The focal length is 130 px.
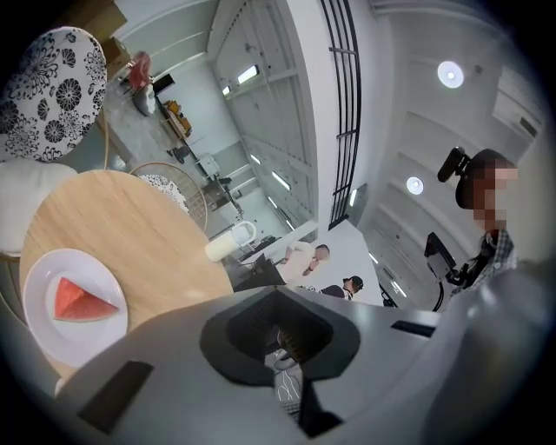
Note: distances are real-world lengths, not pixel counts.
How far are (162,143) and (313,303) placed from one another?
4427 mm

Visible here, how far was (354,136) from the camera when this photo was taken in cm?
217.7

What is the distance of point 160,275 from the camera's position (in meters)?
0.215

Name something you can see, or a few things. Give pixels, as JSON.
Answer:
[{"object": "slice", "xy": [81, 302]}]

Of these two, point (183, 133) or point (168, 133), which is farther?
point (183, 133)

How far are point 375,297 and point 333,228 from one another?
7.589 feet

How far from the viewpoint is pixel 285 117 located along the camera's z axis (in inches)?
91.09

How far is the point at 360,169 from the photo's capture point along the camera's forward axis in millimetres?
2951

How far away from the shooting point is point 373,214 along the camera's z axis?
161.20 inches

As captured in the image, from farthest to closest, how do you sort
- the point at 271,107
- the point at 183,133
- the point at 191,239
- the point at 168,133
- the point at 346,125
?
the point at 183,133 > the point at 168,133 > the point at 271,107 > the point at 346,125 > the point at 191,239

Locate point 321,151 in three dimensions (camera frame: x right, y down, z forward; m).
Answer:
(0.736, -1.149, 1.938)

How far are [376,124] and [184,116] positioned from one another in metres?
6.015

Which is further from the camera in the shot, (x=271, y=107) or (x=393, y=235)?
(x=393, y=235)

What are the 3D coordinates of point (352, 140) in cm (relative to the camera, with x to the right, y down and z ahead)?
(157.4, -168.3, 223.2)

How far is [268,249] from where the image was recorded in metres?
3.285

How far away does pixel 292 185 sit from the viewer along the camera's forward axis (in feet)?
12.759

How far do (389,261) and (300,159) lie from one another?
185.33 inches

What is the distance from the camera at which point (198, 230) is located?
49.2 centimetres
